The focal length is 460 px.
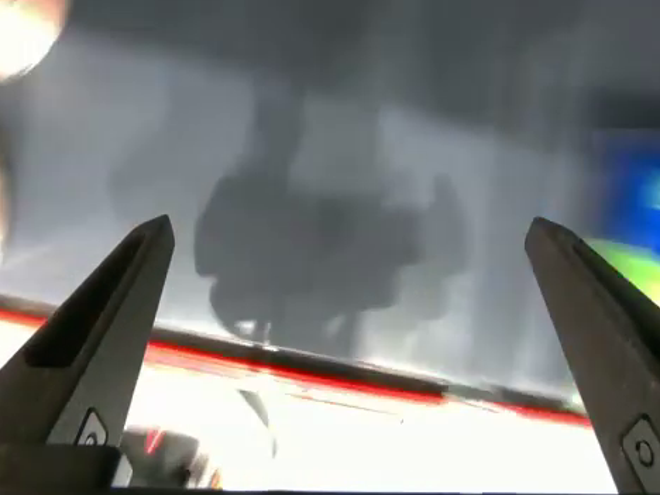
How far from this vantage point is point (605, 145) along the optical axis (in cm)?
26.4

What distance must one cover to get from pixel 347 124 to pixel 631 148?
0.159 m

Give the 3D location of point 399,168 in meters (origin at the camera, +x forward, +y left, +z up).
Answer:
(0.251, -0.038, 0.042)

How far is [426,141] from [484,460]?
6.91 inches

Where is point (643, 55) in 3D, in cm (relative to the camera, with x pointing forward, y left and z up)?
(27.2, -18.0, 11.0)

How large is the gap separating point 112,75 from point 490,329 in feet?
0.781

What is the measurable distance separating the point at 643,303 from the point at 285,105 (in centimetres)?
19.7

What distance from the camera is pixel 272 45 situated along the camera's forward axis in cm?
25.0

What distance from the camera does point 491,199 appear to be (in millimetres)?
254

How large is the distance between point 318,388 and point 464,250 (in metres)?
0.106

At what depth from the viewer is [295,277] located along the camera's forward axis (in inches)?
9.37

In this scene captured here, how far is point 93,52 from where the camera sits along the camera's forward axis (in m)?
0.240

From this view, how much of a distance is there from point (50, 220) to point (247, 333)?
4.52 inches

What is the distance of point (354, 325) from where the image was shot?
9.39 inches

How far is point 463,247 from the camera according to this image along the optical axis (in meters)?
0.249

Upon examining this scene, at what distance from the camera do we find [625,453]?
0.283 feet

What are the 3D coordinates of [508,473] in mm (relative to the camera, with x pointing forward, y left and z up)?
(257, -97, -123)

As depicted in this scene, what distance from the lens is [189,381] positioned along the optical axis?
24.2 cm
